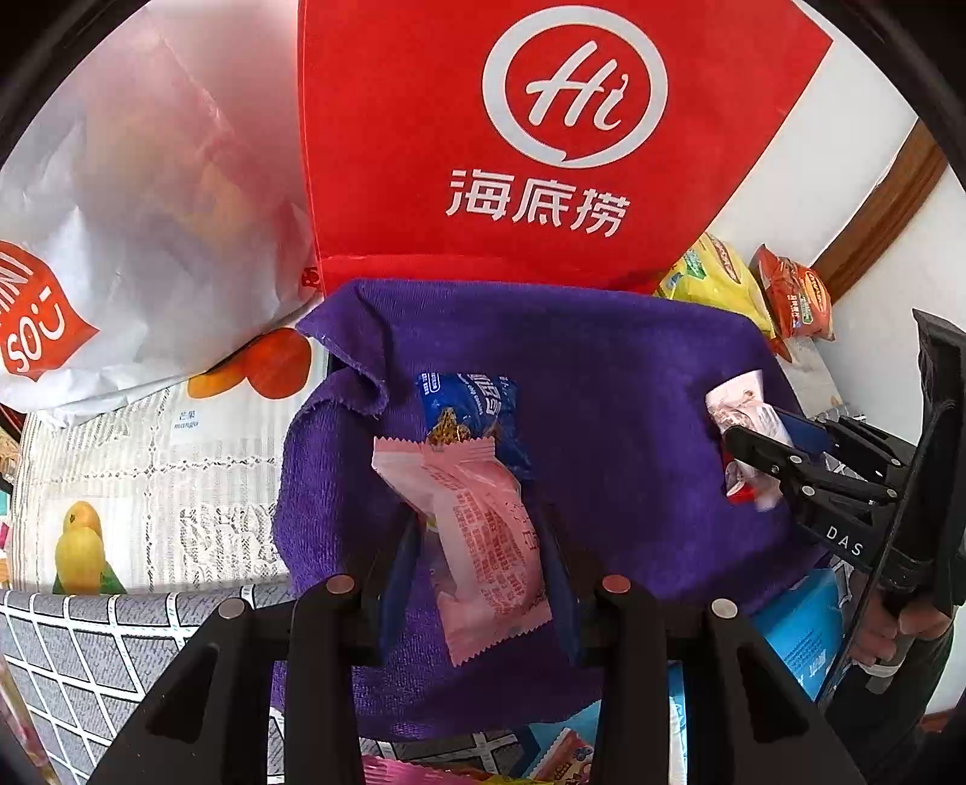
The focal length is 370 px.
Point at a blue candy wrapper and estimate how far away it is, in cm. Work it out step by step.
Pixel: (460, 404)
Endpoints: (427, 435), (514, 419)
Apparent span = √((514 − 427)² + (435 − 419)²) = 88 px
Actual span ≈ 4.3 cm
Distance = focal length × actual span / apparent span = 370 × 4.3 / 88 = 18.1 cm
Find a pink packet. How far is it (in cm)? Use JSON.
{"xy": [481, 546], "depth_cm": 9.7}
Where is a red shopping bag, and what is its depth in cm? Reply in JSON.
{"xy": [528, 140], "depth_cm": 12.6}
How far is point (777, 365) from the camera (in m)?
0.237
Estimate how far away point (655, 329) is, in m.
0.235
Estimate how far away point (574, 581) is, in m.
0.076
